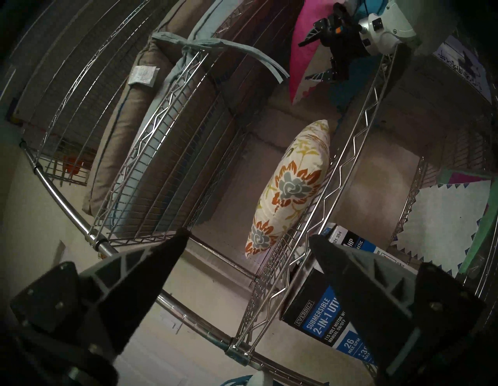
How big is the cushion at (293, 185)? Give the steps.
True span: about 40.0 cm
Opposite edges: (254, 254), (328, 124)
Span in pixels = sqrt((328 - 254)^2 + (254 - 124)^2) = 150 px
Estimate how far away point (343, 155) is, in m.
0.30
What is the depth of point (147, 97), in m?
0.44
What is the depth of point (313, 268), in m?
0.32
